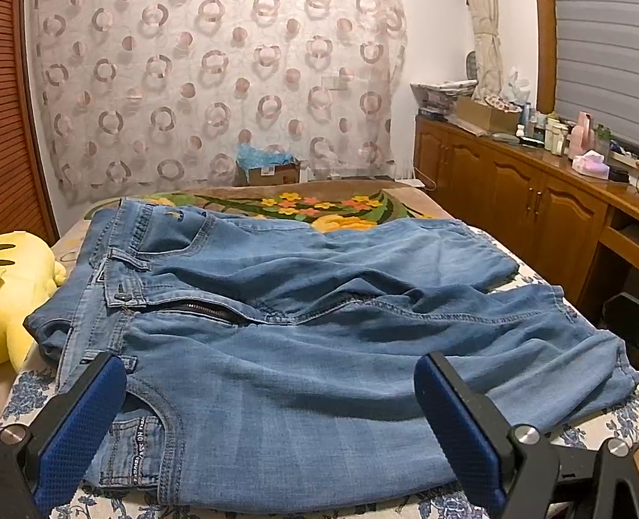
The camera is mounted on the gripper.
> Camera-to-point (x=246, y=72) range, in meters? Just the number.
1.90
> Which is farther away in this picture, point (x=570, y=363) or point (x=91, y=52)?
point (x=91, y=52)
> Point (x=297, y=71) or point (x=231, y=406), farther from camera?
point (x=297, y=71)
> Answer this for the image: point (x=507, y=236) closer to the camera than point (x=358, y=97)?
Yes.
